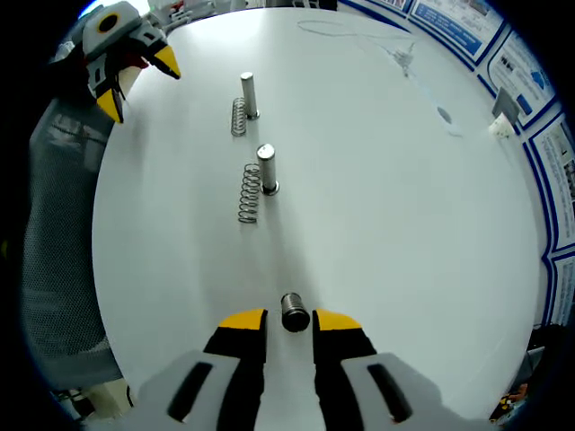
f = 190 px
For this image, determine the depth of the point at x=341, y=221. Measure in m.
0.164 meters
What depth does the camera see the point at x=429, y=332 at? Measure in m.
0.141 meters
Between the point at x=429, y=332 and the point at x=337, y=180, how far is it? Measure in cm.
19.8 centimeters
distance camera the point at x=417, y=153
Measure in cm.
19.2 centimeters
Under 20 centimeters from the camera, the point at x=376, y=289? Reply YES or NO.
YES
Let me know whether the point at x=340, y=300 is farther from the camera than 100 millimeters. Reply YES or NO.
YES
